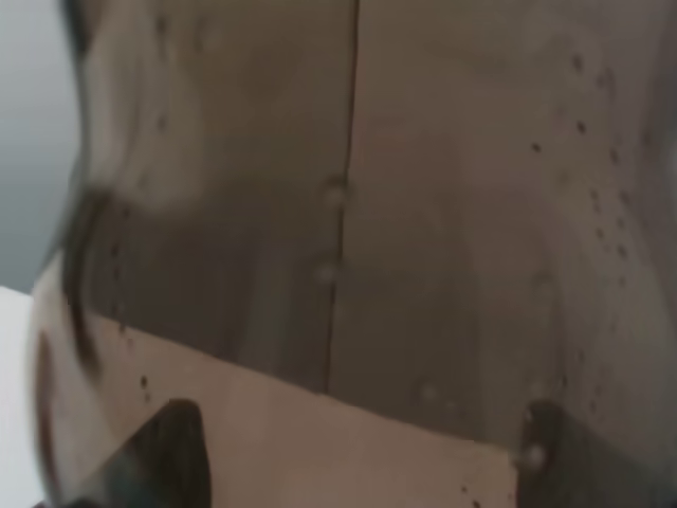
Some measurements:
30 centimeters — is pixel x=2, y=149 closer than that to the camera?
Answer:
no
